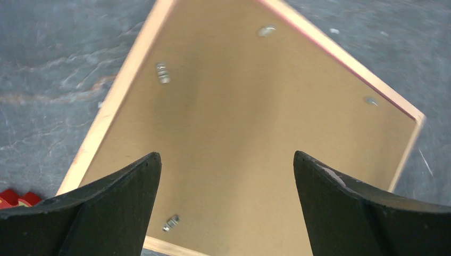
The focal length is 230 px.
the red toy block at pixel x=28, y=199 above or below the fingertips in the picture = below
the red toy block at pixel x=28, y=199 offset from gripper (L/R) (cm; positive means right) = -19.8
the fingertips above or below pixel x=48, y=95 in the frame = below
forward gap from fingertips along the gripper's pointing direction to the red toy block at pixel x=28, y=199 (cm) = 1.1
